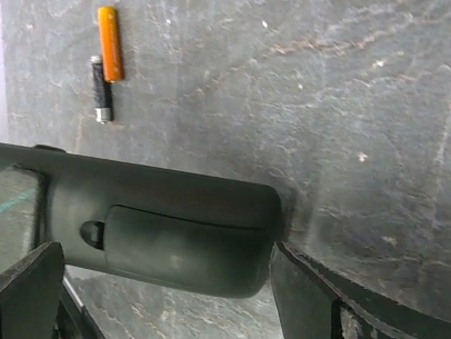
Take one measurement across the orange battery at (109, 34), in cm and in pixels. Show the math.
Actual size ≈ 4.2 cm
Opposite edges: (106, 7), (114, 80)
Size in the image = √((114 − 106)² + (80 − 7)²) = 73 px
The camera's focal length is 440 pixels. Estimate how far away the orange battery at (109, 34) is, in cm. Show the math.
Distance from the camera = focal length × actual size / size in the image = 440 × 4.2 / 73 = 25.3 cm
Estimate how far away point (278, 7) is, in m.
0.15
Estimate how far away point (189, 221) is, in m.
0.15
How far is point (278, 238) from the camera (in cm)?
15.8
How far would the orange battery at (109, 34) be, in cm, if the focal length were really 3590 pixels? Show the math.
Distance from the camera = focal length × actual size / size in the image = 3590 × 4.2 / 73 = 206.5 cm
